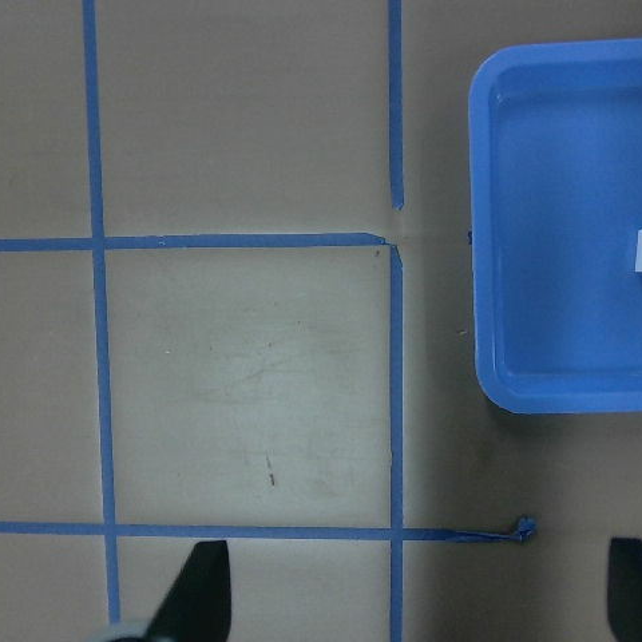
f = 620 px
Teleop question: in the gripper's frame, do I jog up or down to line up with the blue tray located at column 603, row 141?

up

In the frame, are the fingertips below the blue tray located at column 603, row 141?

yes

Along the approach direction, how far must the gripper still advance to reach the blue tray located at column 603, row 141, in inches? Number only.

12.9

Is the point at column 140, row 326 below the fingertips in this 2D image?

no

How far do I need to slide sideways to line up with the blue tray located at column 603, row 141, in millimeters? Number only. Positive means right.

+158

